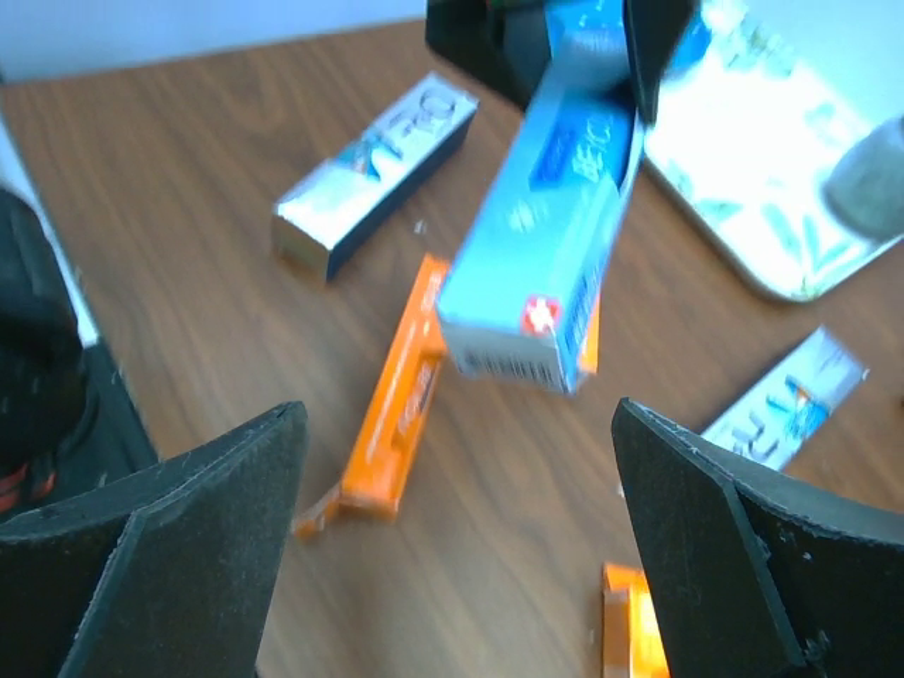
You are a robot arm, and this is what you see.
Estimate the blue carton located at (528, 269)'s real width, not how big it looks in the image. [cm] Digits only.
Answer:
4.5
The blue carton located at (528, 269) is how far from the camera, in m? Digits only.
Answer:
0.160
